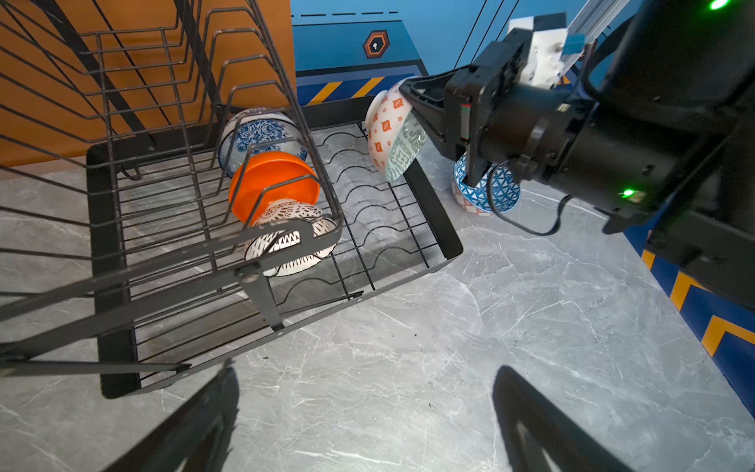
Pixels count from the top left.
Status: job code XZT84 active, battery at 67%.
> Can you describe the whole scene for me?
A black wire dish rack stands on a grey marbled surface with several bowls in it. A dark robot arm with green lights reaches in from the upper right and holds a patterned bowl at the rack. Behind them are orange and blue panels, some with yellow stripes.
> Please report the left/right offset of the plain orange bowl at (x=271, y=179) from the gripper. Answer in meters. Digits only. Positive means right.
-0.114
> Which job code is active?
XZT84
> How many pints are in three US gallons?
There are 24 US pints in three US gallons.
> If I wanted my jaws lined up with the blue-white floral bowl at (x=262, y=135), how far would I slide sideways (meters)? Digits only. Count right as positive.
-0.128
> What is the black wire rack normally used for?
It is normally used for holding dishes while they drain and dry.
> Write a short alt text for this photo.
A black robot arm holds a patterned bowl over a wire dish rack on a grey marbled surface.
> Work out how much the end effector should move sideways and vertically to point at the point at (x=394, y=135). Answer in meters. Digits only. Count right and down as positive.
(+0.030, -0.050)
